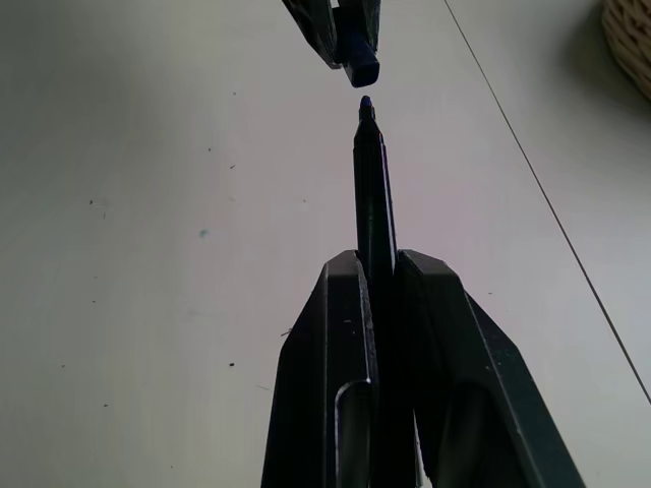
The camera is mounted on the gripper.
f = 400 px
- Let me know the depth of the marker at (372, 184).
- The marker at (372, 184) sits about 4.0 inches away.
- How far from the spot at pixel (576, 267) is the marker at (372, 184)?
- ~8.4 inches
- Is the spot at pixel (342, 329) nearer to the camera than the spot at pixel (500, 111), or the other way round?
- The spot at pixel (342, 329), it seems.
